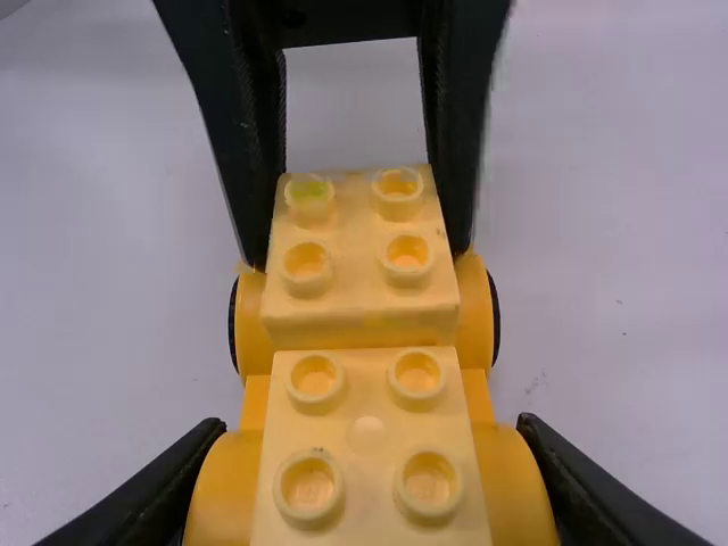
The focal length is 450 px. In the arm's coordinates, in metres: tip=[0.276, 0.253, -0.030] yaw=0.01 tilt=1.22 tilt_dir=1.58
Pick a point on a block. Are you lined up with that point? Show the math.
Block: at (370, 461)
Going straight down, the gripper lands at: (368, 441)
Gap right in the image ≈ 0.001 m
Gap up in the image ≈ -0.015 m
Image right, in the arm's axes = (cos(yaw), sin(yaw)) = (cos(0.01), sin(0.01)) = (1.000, 0.010)
Image up, in the arm's axes = (-sin(yaw), cos(yaw)) = (-0.010, 1.000)
Move = gap right × image right + gap up × image up = 0.001 × (1.000, 0.010) + (-0.015) × (-0.010, 1.000) = (0.001, -0.015) m
Target = tip + move = (0.276, 0.253) + (0.001, -0.015) = (0.277, 0.238) m
Length of the move = √(0.001² + (-0.015)²) = 0.015 m
Lined up (within 0.02 m)? 0.015 < 0.02, so yes
